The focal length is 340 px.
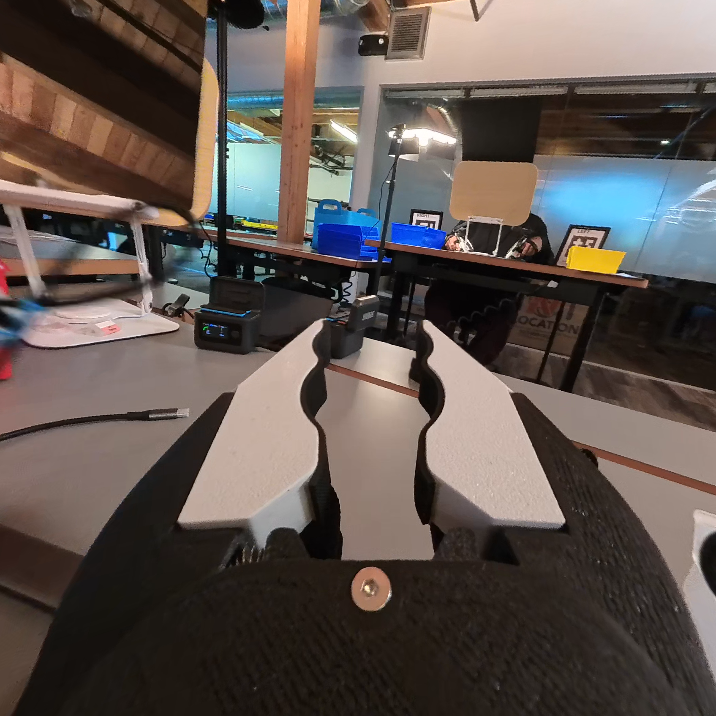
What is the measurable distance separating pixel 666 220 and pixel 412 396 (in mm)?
3774

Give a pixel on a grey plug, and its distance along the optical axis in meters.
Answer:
(161,414), 0.300 meters

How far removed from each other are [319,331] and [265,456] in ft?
0.188

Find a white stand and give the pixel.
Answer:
(100, 321)

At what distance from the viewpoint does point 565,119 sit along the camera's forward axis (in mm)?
2991

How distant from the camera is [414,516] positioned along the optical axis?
0.227 meters

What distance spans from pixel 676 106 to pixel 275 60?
393.6cm

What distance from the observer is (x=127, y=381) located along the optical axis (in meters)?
0.356

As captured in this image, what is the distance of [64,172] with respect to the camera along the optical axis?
1.425ft

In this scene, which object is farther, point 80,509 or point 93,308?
point 93,308

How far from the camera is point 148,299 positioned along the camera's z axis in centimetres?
54.4

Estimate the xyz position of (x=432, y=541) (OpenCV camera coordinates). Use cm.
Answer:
(4.7, 11.3, 20.9)

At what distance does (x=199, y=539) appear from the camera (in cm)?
6.3

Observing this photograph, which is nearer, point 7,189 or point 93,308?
point 7,189

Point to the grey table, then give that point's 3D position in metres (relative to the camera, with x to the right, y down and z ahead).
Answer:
(100, 466), at (-0.173, 0.073, 0.241)

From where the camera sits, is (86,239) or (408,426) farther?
(86,239)

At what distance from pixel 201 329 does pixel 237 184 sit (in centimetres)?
507.4

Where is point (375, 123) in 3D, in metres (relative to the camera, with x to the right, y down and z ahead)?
(0.214, -2.570, 3.687)

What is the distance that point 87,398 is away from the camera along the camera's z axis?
1.041ft

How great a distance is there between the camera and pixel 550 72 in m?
2.871
